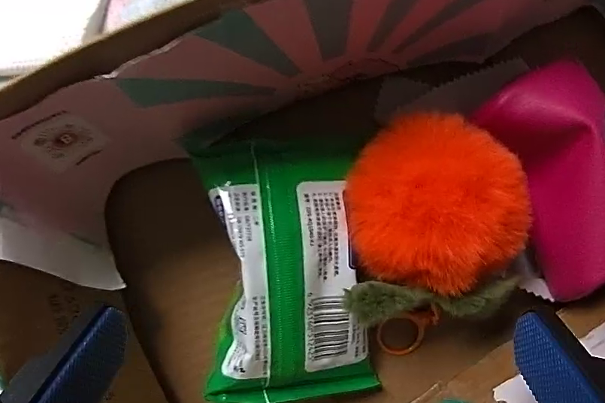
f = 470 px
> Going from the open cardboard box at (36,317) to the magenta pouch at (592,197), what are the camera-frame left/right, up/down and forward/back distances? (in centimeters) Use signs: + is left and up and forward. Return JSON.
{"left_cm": -20.7, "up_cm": 4.0, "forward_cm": 3.0}
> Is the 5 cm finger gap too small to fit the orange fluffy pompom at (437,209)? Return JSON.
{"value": true}
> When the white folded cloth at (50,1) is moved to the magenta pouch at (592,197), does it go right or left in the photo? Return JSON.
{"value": "right"}
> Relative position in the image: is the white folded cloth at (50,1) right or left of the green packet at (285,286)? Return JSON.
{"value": "left"}
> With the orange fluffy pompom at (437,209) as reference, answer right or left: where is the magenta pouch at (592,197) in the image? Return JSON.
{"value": "right"}
